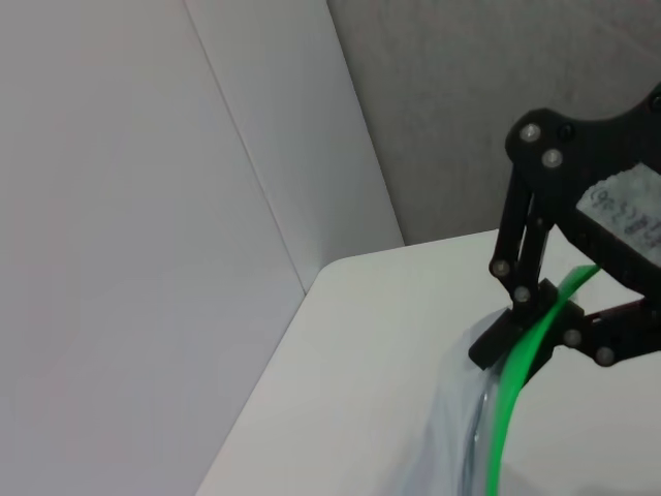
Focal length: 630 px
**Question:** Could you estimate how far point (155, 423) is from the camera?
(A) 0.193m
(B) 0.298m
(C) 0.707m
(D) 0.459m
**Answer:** D

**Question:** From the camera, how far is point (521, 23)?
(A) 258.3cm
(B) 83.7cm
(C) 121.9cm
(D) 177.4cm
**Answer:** B

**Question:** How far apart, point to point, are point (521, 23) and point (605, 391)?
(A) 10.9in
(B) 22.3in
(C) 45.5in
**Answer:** B

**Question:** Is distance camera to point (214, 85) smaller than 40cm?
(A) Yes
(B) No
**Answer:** B

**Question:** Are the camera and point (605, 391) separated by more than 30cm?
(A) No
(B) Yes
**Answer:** B

